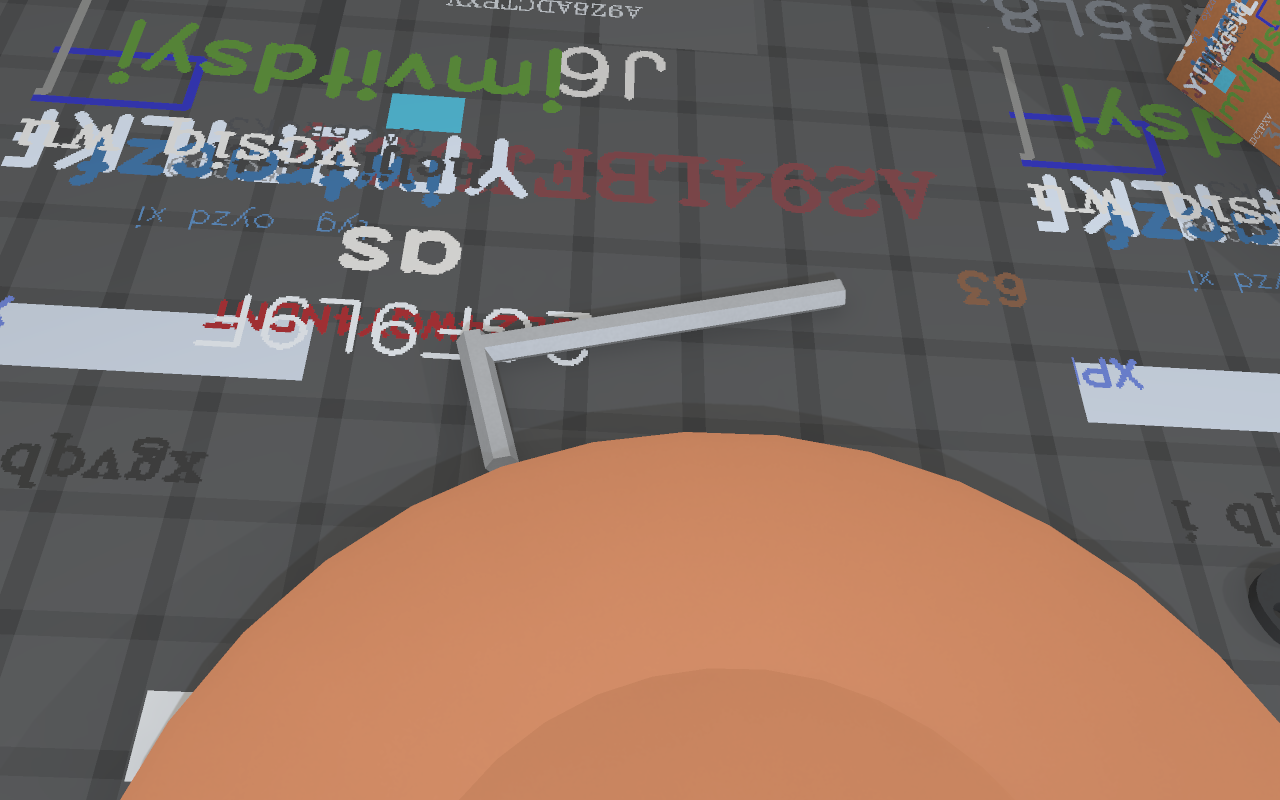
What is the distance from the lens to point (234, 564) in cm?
22.9

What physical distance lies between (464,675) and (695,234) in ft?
0.41

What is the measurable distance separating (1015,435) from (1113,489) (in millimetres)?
23

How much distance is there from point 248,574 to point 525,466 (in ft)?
0.18

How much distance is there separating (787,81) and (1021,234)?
0.248 ft

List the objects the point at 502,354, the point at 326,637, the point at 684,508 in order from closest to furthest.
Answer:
the point at 326,637
the point at 684,508
the point at 502,354

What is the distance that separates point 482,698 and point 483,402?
6.4cm

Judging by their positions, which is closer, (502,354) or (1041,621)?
(1041,621)

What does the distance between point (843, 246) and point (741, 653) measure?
113 millimetres

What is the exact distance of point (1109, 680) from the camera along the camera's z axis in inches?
8.52

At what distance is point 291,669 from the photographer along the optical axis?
0.20m

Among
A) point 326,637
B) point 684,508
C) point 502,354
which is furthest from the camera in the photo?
point 502,354

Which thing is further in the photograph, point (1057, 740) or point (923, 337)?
point (923, 337)

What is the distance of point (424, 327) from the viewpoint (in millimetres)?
266

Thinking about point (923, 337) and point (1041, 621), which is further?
point (923, 337)

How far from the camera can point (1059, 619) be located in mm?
222

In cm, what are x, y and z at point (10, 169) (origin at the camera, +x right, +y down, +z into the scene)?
(-14.8, -5.4, 28.3)

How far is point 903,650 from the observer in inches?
8.70

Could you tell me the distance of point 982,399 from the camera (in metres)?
0.27

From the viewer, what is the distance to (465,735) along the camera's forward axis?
0.21m

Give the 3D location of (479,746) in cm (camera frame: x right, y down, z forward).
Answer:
(-2.8, 5.9, 20.7)

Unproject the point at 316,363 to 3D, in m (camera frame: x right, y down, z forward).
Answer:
(-0.069, -0.008, 0.258)

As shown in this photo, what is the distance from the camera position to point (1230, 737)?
0.690 feet
